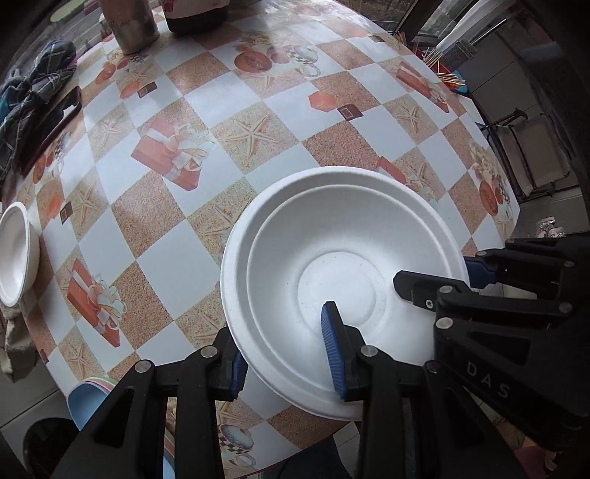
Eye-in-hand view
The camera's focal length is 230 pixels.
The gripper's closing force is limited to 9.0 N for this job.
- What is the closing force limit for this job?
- The closing force limit is 9.0 N.
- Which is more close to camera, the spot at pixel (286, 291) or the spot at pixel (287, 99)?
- Looks like the spot at pixel (286, 291).
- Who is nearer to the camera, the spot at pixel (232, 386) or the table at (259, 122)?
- Closer: the spot at pixel (232, 386)
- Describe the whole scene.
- Black gripper fingers reach in from the bottom and right edges around a large white bowl on a patterned table. Another white bowl sits at the left edge, with light blue dishware at the lower left. Dark cloth and a dark flat object lie at the upper left, and a metallic container and the base of another container stand at the top.
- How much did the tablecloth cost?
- The photo can't show what the tablecloth cost, so I can't tell.
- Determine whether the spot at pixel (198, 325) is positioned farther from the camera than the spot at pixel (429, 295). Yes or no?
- yes
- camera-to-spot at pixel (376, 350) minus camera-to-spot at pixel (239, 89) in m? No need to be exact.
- Approximately -0.12 metres.
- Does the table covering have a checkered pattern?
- Yes, it does.
